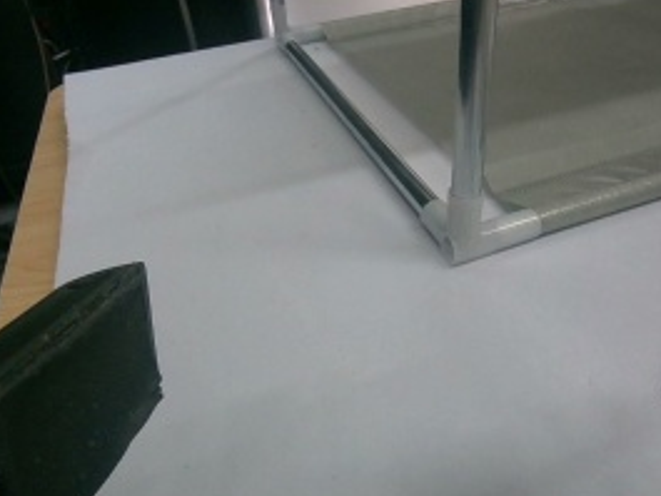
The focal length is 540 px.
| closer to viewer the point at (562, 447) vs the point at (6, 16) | The point at (562, 447). |
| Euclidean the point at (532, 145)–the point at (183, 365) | 17.8 centimeters. |
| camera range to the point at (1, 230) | 92.0 centimeters. |
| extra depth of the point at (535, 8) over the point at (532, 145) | 15.9 centimeters. |
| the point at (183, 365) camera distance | 16.9 centimeters. |
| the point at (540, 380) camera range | 14.8 centimeters. |
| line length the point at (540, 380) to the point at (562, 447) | 2.1 centimeters. |
